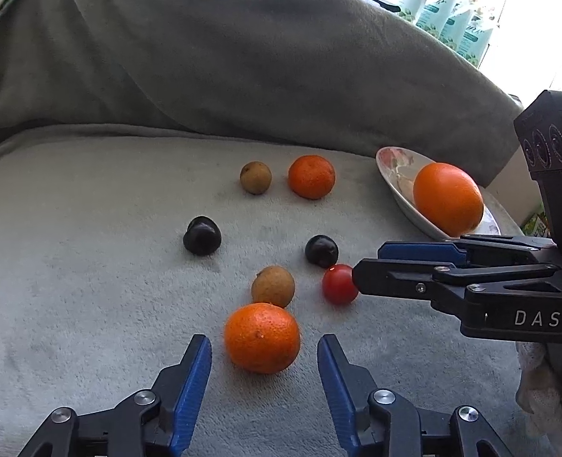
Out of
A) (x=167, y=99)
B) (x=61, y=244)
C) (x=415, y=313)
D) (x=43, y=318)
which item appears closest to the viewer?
(x=43, y=318)

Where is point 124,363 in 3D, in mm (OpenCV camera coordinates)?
(-76, 64, 115)

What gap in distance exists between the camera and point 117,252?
0.163 metres

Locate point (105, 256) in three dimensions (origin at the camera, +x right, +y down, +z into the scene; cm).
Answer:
(-11.0, 1.5, 15.8)

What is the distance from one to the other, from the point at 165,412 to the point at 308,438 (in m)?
0.082

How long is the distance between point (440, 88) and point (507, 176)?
0.349 metres

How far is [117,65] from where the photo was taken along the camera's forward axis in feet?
0.705

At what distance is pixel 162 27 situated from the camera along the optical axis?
200mm

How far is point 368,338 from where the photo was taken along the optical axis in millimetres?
166

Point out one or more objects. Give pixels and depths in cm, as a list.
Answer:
- mandarin [262,338]: 11.7 cm

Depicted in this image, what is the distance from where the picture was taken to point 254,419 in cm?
11.3

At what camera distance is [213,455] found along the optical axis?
0.313 ft

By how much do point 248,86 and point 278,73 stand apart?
0.106 feet

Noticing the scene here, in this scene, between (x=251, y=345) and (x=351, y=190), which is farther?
(x=351, y=190)

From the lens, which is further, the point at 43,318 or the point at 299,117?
the point at 299,117

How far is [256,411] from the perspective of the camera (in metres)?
0.117

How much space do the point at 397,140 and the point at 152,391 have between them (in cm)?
40.1

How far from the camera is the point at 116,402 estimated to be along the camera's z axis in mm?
100
